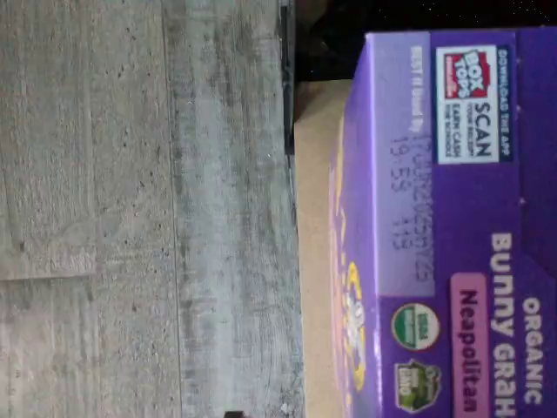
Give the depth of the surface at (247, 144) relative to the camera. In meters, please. 0.388
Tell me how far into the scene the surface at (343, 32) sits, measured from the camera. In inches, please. 10.1
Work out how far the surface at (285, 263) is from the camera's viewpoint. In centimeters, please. 38.5
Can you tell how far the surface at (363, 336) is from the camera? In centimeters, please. 12.6
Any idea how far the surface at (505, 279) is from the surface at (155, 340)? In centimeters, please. 31.3
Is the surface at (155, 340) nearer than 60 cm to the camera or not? yes
